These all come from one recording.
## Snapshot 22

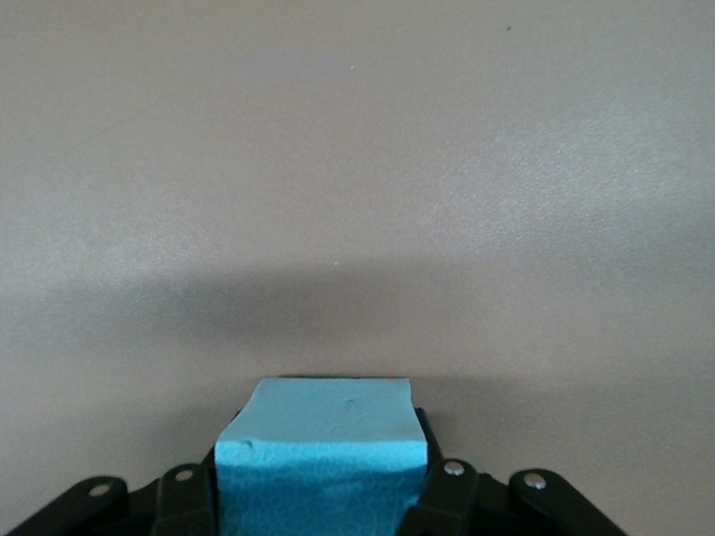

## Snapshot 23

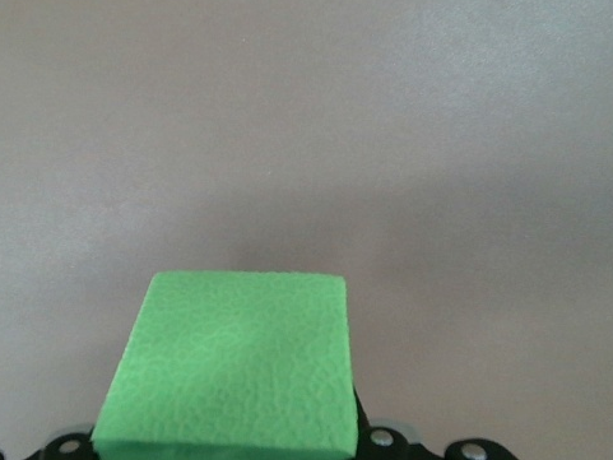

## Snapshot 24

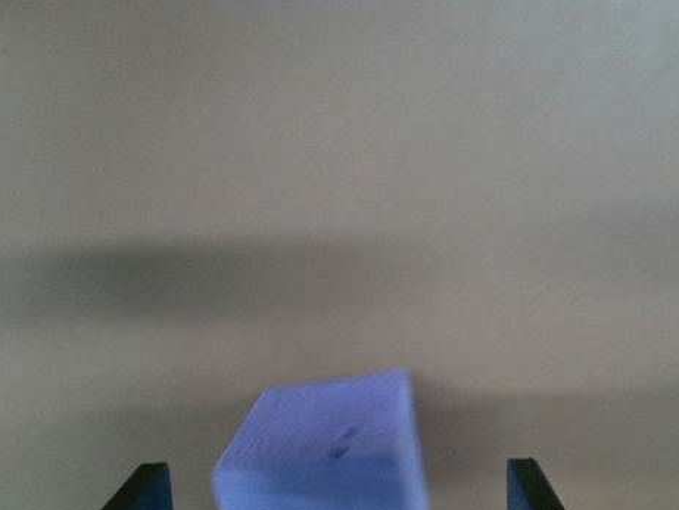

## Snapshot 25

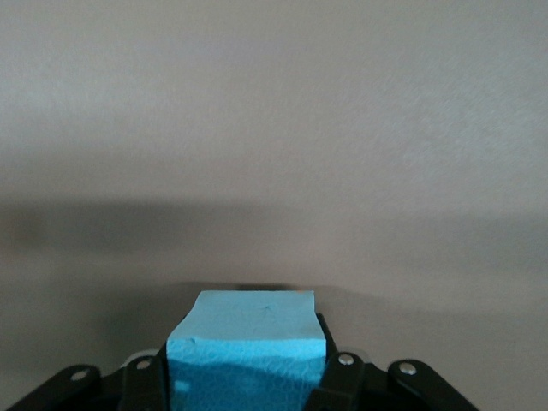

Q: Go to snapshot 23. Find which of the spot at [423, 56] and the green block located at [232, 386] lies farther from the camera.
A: The spot at [423, 56] is deeper.
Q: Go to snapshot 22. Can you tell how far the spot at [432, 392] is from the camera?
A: Looks like 17.1 centimeters.
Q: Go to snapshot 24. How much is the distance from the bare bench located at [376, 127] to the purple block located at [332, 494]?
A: Just about 12.3 centimeters.
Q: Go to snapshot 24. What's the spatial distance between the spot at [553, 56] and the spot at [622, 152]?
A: The distance is about 4.1 centimeters.
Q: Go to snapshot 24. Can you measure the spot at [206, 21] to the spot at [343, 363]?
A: 13.4 centimeters
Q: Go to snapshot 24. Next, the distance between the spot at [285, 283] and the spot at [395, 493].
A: I'd say 9.2 centimeters.
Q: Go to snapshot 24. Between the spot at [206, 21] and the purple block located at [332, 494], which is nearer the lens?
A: The purple block located at [332, 494] sits closer.
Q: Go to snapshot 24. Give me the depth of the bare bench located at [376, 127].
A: 20.5 centimeters or so.
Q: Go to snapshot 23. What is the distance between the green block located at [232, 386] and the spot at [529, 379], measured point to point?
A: Just about 23.4 centimeters.
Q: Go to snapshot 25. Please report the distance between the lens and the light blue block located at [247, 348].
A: Looks like 11.7 centimeters.
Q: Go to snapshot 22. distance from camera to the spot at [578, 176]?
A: The camera is 16.2 centimeters from the spot at [578, 176].
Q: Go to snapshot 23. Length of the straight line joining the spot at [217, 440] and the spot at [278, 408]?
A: Close to 1.5 centimeters.
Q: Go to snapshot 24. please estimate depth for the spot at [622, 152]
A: Its depth is about 19.3 centimeters.
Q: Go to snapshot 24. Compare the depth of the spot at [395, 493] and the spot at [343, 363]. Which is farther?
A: It's the spot at [343, 363].
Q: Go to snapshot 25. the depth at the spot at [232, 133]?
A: Looks like 18.3 centimeters.
